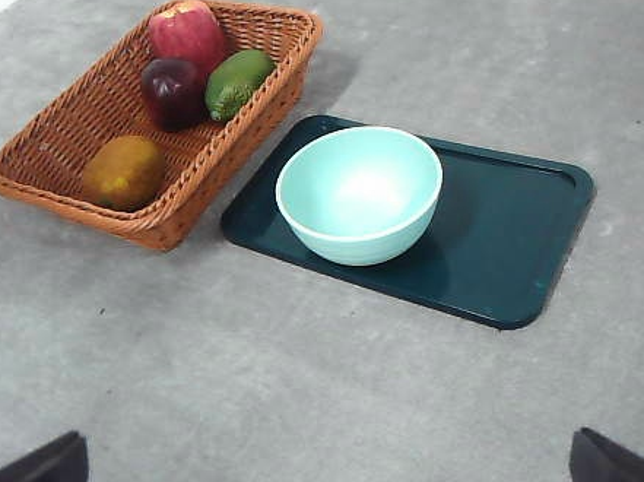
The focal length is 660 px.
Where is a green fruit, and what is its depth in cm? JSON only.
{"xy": [244, 72], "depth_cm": 58.2}
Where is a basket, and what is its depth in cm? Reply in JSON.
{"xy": [35, 170], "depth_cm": 57.6}
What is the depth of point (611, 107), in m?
0.562
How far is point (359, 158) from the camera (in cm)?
51.0
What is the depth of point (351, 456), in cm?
40.4
